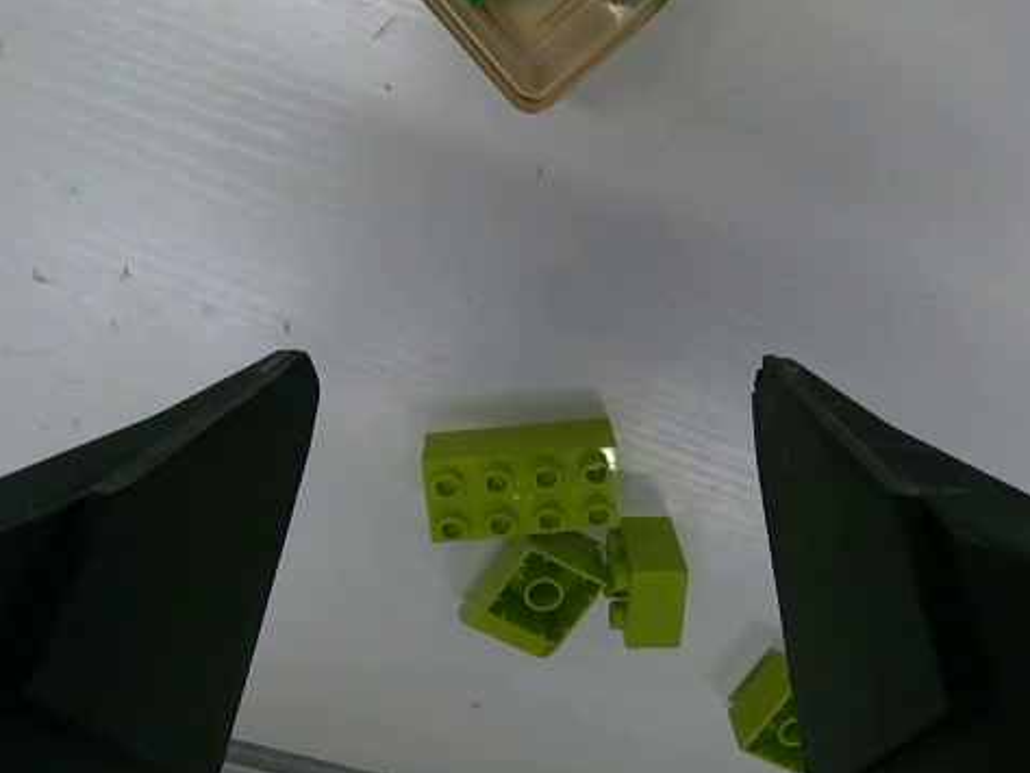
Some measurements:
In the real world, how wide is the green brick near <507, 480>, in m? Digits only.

0.034

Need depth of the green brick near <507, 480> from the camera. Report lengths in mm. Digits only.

273

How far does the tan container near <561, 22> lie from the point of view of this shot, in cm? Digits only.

25.0

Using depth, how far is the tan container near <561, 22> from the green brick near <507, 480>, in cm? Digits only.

14.3

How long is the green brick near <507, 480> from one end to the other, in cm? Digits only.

6.1

